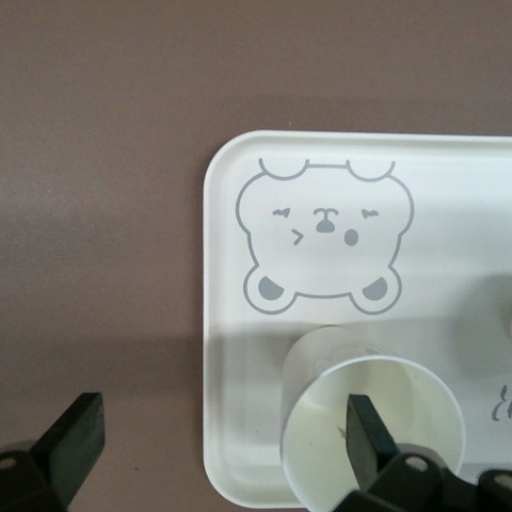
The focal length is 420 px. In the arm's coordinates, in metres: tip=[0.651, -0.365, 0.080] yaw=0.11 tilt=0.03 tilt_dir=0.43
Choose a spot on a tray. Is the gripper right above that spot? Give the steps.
Tray: at (410, 240)
Spot straight below the gripper: (229, 354)
Offset right in the image ≈ 0.108 m
Offset up in the image ≈ 0.066 m
Image right, in the arm's axes = (cos(yaw), sin(yaw)) = (cos(0.11), sin(0.11)) = (0.994, 0.110)
Image up, in the arm's axes = (-sin(yaw), cos(yaw)) = (-0.110, 0.994)
Move = offset right × image right + offset up × image up = 0.108 × (0.994, 0.110) + 0.066 × (-0.110, 0.994) = (0.100, 0.077) m
Target = tip + move = (0.651, -0.365) + (0.100, 0.077) = (0.751, -0.288) m
Distance to move = √(0.100² + 0.077²) = 0.126 m
Lined up (within 0.02 m)? 0.126 ≥ 0.02, so no
